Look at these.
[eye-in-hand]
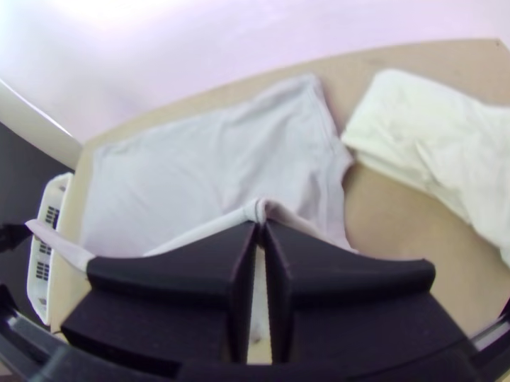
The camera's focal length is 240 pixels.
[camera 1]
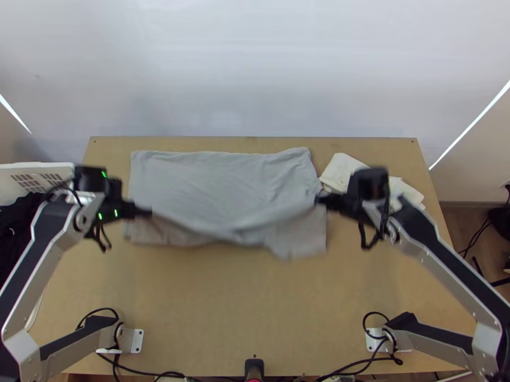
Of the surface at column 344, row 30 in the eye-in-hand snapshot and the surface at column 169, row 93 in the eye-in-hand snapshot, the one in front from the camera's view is the surface at column 344, row 30 in the eye-in-hand snapshot.
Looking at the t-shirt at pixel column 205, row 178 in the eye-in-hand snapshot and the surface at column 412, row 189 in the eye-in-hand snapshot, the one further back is the t-shirt at pixel column 205, row 178 in the eye-in-hand snapshot.
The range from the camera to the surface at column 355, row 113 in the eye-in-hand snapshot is twenty-seven centimetres.
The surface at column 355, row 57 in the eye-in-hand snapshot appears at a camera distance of thirty-five centimetres.
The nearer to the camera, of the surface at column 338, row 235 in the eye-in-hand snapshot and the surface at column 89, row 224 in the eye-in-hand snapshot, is the surface at column 338, row 235 in the eye-in-hand snapshot.
